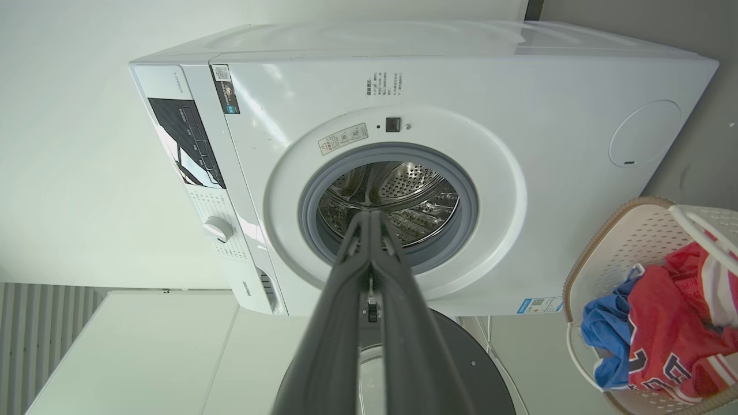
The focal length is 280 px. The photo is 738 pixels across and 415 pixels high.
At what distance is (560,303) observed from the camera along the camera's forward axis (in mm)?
701

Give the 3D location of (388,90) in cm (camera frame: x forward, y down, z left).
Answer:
(38.0, -15.3, -3.2)

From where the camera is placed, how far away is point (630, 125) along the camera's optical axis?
41.3 centimetres

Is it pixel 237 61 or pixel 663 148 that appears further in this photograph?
pixel 663 148

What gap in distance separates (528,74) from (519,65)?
0.060 feet

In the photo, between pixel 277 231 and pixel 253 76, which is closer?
pixel 253 76

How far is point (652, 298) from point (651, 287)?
22mm

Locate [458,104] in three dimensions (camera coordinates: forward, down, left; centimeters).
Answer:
(39.2, -13.9, -12.8)

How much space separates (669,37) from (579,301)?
0.489 metres

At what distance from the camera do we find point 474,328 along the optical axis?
1.383 m

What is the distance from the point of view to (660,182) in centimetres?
48.0

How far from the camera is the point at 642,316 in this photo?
0.387 m

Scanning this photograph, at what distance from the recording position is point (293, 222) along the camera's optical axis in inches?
21.63

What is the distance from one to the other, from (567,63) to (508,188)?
0.678 ft

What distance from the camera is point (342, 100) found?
388 mm

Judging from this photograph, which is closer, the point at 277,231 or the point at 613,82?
the point at 613,82

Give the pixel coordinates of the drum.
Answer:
[390,199]

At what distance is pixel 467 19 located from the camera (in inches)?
29.72
